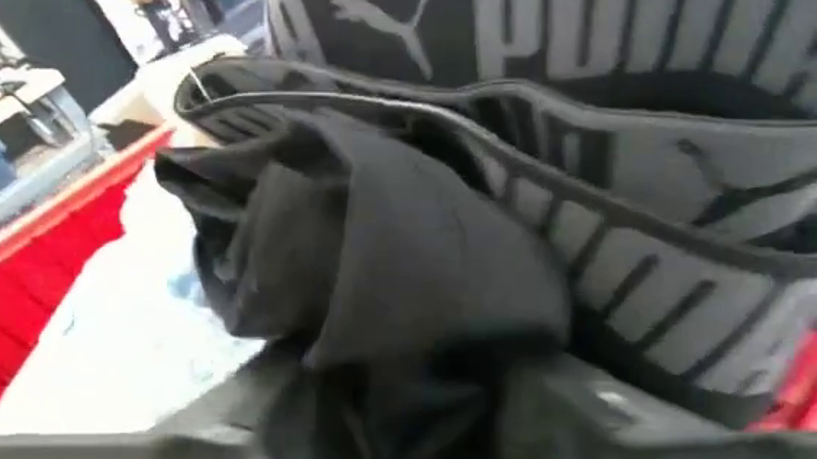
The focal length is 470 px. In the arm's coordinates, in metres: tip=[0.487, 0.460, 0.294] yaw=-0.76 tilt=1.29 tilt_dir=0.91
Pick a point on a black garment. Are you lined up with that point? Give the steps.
Black garment: pixel (395, 282)
Spot straight below the gripper: (400, 339)
Gap right in the picture ≈ 0.007 m
Gap up in the picture ≈ -0.015 m (as if seen from straight overhead; perspective puts the point's pixel above the landing spot)
Picture right, in the arm's axes = (cos(yaw), sin(yaw)) = (cos(-0.76), sin(-0.76)) = (0.725, -0.689)
Picture up, in the arm's axes = (-sin(yaw), cos(yaw)) = (0.689, 0.725)
Move = gap right × picture right + gap up × picture up = 0.007 × (0.725, -0.689) + (-0.015) × (0.689, 0.725) = (-0.005, -0.016) m
Goal = tip + move = (0.487, 0.460) + (-0.005, -0.016) = (0.482, 0.444) m
Distance to move = √((-0.005)² + (-0.016)²) = 0.017 m
Lined up (within 0.02 m)? 0.017 < 0.02, so yes
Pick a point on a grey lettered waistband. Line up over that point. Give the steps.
Grey lettered waistband: pixel (643, 282)
Spot straight below the gripper: (400, 339)
Gap right in the picture ≈ 0.046 m
Gap up in the picture ≈ -0.015 m (as if seen from straight overhead; perspective puts the point's pixel above the landing spot)
Picture right, in the arm's axes = (cos(yaw), sin(yaw)) = (cos(-0.76), sin(-0.76)) = (0.725, -0.689)
Picture up, in the arm's axes = (-sin(yaw), cos(yaw)) = (0.689, 0.725)
Move = gap right × picture right + gap up × picture up = 0.046 × (0.725, -0.689) + (-0.015) × (0.689, 0.725) = (0.023, -0.043) m
Goal = tip + move = (0.487, 0.460) + (0.023, -0.043) = (0.510, 0.417) m
Distance to move = √(0.023² + (-0.043)²) = 0.049 m
Lined up before moving (within 0.02 m)? 0.049 ≥ 0.02, so no
